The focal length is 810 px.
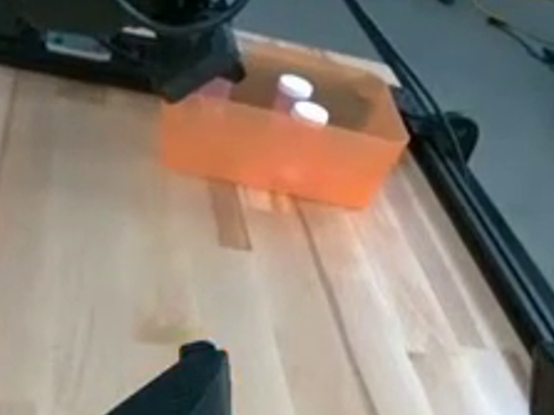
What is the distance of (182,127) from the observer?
0.57 metres

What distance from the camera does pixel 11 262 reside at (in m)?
0.46

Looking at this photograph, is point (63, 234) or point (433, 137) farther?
point (433, 137)

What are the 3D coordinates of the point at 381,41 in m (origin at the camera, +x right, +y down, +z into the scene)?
(0.452, -0.710, 3.477)

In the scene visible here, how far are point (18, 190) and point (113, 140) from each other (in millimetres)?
103

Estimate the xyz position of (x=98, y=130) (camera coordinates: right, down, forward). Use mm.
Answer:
(-132, -57, 612)

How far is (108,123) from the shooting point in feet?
2.06

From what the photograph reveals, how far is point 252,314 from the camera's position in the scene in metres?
0.49

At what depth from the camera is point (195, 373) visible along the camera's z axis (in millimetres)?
96

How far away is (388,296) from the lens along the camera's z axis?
1.779ft

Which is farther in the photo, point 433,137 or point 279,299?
point 433,137

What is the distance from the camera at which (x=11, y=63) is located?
2.138 ft

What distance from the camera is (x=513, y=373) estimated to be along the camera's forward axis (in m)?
0.51

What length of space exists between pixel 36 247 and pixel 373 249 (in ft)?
0.78

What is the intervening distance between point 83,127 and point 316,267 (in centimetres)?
20.6

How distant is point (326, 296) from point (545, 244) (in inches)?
84.45

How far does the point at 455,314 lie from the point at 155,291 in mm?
208

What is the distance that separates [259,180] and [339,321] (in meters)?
0.14

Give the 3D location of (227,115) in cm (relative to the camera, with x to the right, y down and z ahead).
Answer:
(-3.4, -6.4, 57.1)

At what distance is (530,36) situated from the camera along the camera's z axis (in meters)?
4.41
